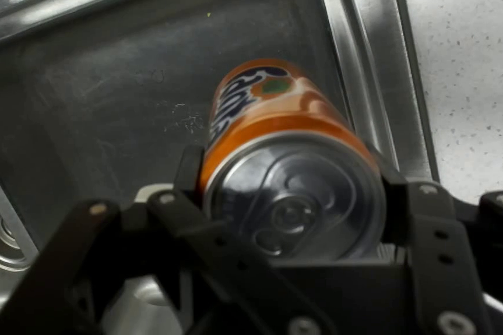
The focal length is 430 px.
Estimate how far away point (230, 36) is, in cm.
44.0
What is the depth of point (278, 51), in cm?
43.5
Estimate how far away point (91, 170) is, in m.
0.541
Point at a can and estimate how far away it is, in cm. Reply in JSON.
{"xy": [291, 185], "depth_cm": 13.5}
